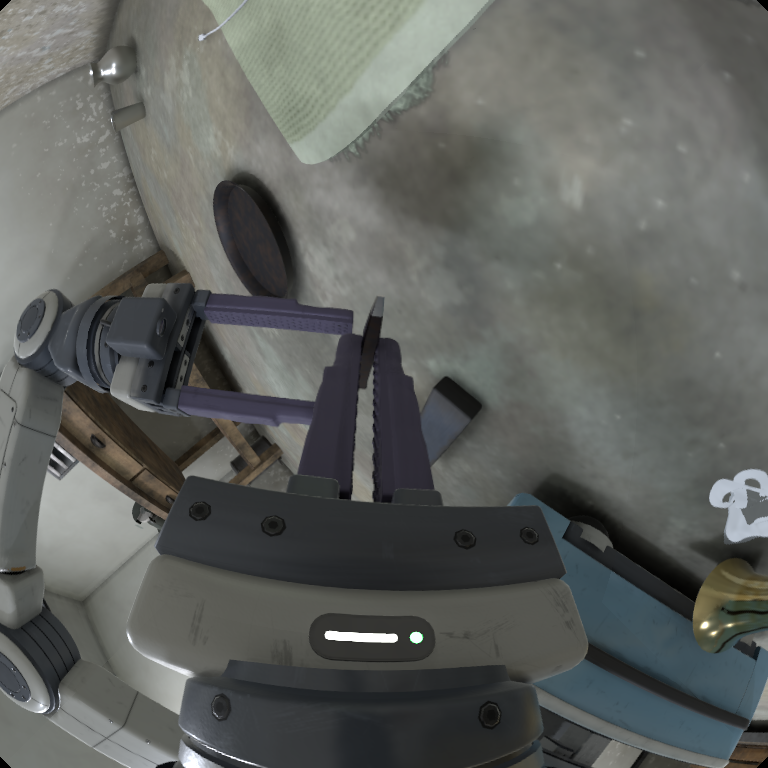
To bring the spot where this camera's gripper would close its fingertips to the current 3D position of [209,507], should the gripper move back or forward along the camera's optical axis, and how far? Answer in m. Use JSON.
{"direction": "back", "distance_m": 0.114}

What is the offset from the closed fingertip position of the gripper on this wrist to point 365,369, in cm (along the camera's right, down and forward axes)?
(-0.2, 0.9, 1.6)

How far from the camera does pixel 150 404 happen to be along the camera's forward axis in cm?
16.4

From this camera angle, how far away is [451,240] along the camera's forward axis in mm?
246

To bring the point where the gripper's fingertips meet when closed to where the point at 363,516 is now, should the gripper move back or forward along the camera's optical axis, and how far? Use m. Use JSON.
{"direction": "back", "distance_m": 0.108}

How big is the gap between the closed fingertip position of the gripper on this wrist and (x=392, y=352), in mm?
23

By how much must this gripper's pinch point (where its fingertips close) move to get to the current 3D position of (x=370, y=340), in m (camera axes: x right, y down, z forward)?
(0.002, -0.003, -0.019)

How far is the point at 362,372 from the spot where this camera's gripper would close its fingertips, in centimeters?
2.4

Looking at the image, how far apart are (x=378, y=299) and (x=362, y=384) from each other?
95 millimetres

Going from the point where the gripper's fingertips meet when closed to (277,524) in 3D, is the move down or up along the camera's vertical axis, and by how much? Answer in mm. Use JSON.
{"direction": "down", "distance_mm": 43}

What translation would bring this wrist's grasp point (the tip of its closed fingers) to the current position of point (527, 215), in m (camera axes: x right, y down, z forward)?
(0.107, -0.099, 0.019)

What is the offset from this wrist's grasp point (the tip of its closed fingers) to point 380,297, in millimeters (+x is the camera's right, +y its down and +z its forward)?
(7, -15, -47)

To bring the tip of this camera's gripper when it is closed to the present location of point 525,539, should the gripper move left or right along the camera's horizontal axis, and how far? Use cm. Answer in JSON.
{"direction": "right", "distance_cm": 3.8}

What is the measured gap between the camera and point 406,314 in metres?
0.348

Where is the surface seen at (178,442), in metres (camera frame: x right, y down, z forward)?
(-1.531, 0.436, 2.041)

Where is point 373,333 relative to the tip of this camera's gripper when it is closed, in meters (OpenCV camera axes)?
(0.004, -0.005, -0.025)

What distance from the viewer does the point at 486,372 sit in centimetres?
31.4

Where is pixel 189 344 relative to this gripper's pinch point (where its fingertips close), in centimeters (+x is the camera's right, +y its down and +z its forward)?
(-12.7, -1.0, 2.8)
